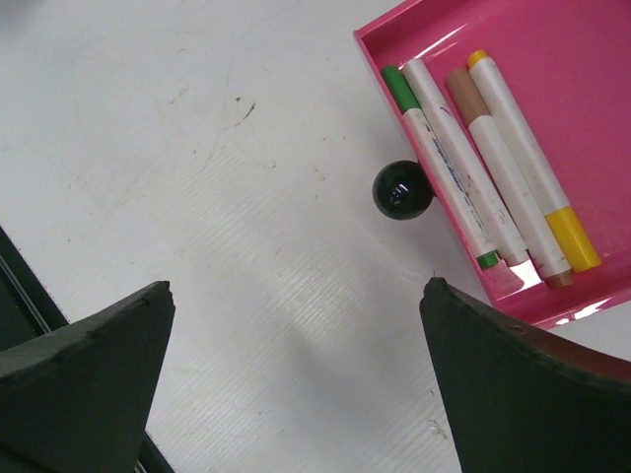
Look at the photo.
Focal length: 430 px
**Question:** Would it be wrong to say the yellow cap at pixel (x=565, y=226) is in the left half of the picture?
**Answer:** Yes.

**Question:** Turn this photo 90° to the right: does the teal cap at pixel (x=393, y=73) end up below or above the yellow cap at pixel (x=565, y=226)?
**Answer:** Above.

